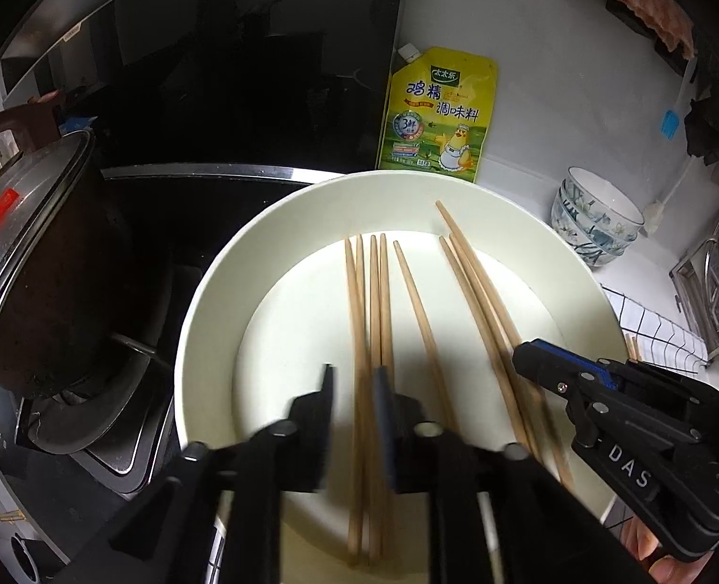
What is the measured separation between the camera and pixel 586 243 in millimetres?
250

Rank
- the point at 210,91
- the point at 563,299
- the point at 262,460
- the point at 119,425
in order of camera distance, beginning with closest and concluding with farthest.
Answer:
the point at 262,460
the point at 119,425
the point at 563,299
the point at 210,91

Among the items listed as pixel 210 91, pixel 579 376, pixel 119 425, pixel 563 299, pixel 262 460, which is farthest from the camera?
pixel 210 91

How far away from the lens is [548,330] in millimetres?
210

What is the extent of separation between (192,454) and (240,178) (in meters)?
0.330

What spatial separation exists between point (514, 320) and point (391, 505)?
0.168 m

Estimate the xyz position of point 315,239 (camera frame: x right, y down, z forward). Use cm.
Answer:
(-3.3, -4.0, 21.7)

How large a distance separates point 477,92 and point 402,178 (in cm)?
18.6

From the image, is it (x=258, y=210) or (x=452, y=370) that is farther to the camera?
(x=258, y=210)

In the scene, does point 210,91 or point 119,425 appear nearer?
point 119,425

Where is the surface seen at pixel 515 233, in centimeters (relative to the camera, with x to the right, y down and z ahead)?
(13.3, -5.0, 21.8)

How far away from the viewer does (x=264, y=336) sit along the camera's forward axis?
0.608ft

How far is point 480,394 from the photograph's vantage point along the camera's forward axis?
17.7 cm

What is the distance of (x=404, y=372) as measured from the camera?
0.181 meters

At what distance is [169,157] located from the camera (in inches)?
12.28

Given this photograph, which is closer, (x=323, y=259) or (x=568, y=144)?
(x=323, y=259)

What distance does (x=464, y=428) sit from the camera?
0.163 m

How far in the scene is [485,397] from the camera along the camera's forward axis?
0.576 feet

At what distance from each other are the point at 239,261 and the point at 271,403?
0.290ft

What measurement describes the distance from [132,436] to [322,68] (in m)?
0.353

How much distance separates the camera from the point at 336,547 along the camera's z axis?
115 millimetres

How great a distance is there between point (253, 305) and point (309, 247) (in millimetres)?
62

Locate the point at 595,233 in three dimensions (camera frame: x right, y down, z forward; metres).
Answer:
(0.258, -0.066, 0.235)
